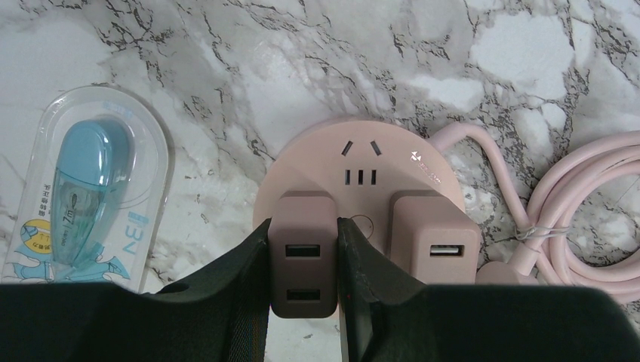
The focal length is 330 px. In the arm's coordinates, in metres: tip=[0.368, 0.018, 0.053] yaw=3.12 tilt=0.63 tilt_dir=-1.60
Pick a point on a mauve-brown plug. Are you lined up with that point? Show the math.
Mauve-brown plug: pixel (304, 257)
Going straight down, the gripper lands at: (307, 225)
Error right in the picture ≈ 0.000 m
Error up in the picture ≈ -0.002 m
Picture right, in the arm's axes = (cos(yaw), sin(yaw)) = (cos(3.12), sin(3.12)) = (-1.000, 0.022)
Picture up, in the arm's axes = (-sin(yaw), cos(yaw)) = (-0.022, -1.000)
Move = error right × picture right + error up × picture up = 0.000 × (-1.000, 0.022) + (-0.002) × (-0.022, -1.000) = (0.000, 0.002) m
New position = tip + move = (0.368, 0.018) + (0.000, 0.002) = (0.368, 0.020) m
Length of the move = √(0.000² + 0.002²) = 0.002 m
Lined up (within 0.02 m)? 0.002 < 0.02, so yes
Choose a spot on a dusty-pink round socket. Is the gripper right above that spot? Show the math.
Dusty-pink round socket: pixel (378, 161)
Going straight down, the gripper lands at: (307, 225)
Error right in the picture ≈ 0.033 m
Error up in the picture ≈ 0.027 m
Picture right, in the arm's axes = (cos(yaw), sin(yaw)) = (cos(3.12), sin(3.12)) = (-1.000, 0.022)
Picture up, in the arm's axes = (-sin(yaw), cos(yaw)) = (-0.022, -1.000)
Move = error right × picture right + error up × picture up = 0.033 × (-1.000, 0.022) + 0.027 × (-0.022, -1.000) = (-0.034, -0.026) m
New position = tip + move = (0.368, 0.018) + (-0.034, -0.026) = (0.334, -0.008) m
Length of the move = √((-0.034)² + (-0.026)²) = 0.043 m
Lined up (within 0.02 m)? 0.043 ≥ 0.02, so no
